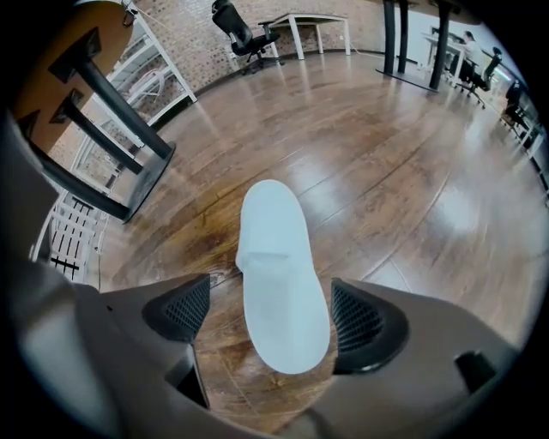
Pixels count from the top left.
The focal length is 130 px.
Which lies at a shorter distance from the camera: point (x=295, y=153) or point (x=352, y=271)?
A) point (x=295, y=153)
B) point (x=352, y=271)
B
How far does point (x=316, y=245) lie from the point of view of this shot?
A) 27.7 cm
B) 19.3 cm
B
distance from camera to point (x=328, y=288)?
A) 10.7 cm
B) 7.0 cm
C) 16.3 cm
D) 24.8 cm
C
